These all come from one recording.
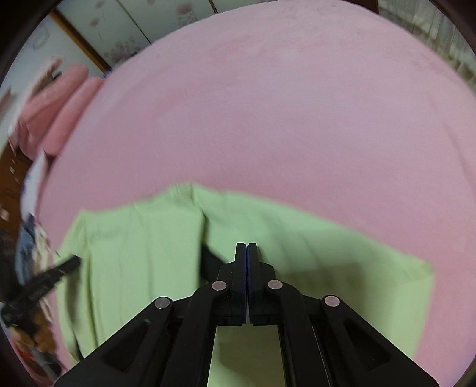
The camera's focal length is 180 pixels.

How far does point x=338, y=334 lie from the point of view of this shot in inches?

around 1.9 in

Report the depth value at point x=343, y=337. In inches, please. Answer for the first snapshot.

around 1.8 in

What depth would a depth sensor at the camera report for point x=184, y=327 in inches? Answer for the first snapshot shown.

around 2.2 in

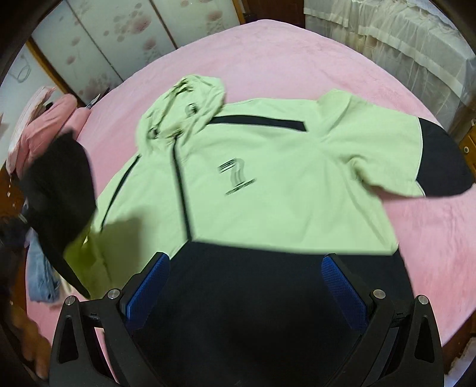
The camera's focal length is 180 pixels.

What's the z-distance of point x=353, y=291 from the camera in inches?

around 2.8 in

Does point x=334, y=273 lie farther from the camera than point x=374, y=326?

yes

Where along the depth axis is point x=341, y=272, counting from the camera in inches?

around 3.5 in

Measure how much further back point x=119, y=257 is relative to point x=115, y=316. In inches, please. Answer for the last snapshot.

around 11.0 in

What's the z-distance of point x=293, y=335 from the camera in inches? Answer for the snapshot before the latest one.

around 2.0 in

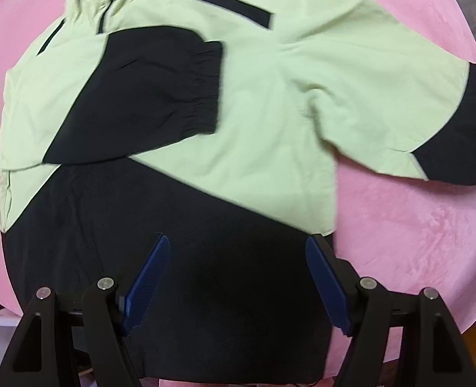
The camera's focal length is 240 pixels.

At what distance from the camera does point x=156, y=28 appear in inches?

around 10.0 in

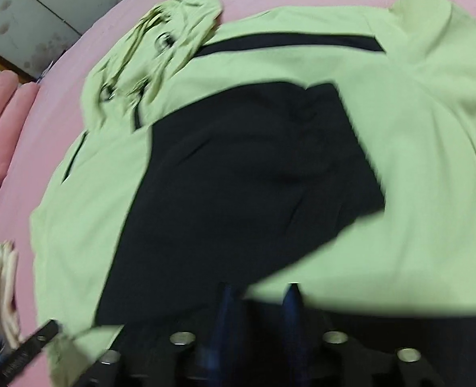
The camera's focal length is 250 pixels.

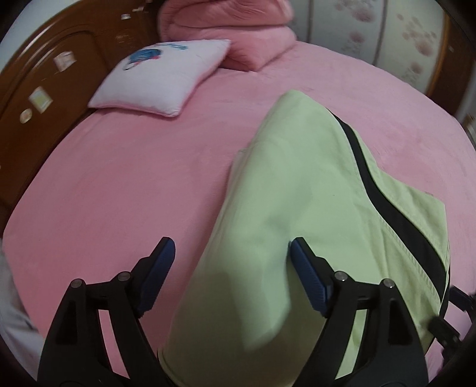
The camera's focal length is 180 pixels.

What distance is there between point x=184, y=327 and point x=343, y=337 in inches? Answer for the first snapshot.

around 2.3 in

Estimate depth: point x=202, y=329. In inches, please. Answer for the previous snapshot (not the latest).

around 3.3 in

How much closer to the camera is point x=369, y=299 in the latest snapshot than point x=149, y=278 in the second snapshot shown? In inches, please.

1.0 in

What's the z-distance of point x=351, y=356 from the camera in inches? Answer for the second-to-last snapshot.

around 2.5 in

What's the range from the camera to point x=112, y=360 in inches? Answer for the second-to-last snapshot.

around 2.5 in

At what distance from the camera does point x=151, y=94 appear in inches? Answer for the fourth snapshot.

around 12.5 in

